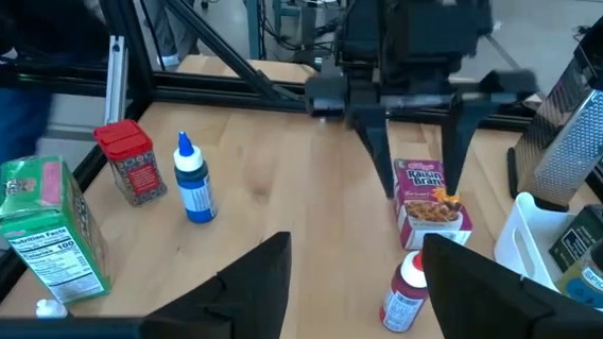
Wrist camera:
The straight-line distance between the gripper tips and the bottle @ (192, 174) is 29.7 cm.
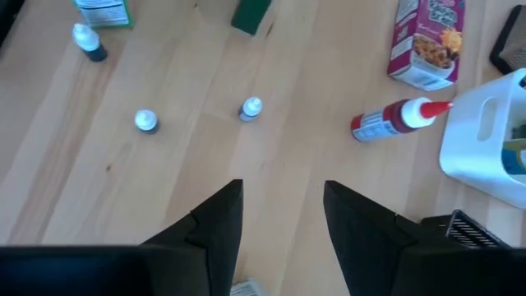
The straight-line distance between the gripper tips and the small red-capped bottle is 20.0 cm.
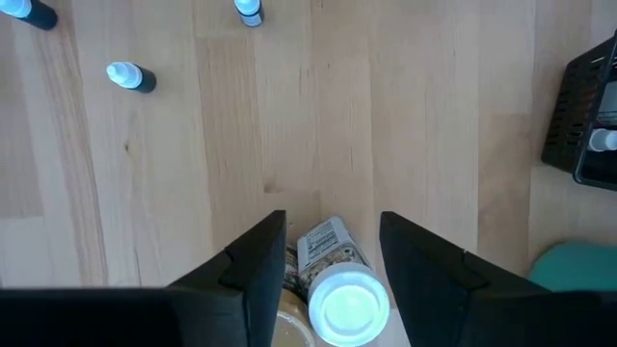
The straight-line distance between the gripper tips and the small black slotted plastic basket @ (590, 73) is 25.3 cm.
